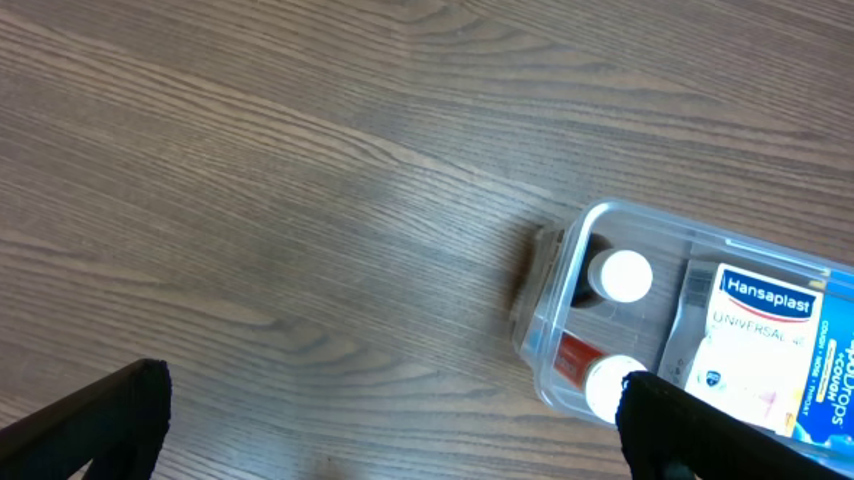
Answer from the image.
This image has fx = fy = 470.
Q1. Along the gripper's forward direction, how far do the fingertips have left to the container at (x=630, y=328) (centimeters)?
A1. 23.0

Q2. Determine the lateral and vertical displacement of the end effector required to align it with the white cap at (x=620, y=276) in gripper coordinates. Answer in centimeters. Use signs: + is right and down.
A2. 12.7, 7.1

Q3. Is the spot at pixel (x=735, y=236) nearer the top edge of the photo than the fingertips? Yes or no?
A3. Yes

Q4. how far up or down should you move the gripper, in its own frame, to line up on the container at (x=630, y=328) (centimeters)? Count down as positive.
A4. 17.2

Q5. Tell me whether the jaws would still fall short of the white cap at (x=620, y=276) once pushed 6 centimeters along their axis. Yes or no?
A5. Yes

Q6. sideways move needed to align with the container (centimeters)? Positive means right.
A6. 19.2

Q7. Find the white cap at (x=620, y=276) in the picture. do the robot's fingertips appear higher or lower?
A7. Lower

